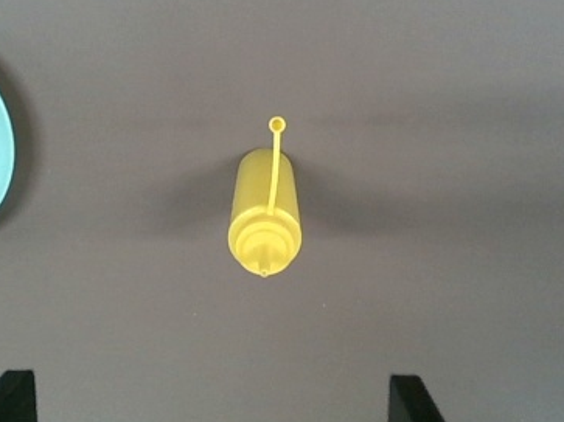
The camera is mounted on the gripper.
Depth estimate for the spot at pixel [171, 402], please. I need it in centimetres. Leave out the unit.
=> 60.5
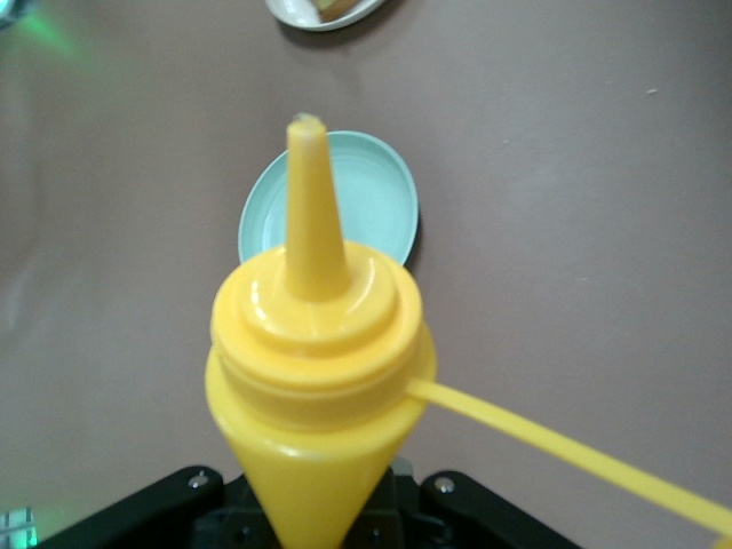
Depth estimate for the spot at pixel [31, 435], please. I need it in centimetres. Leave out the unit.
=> 56.4
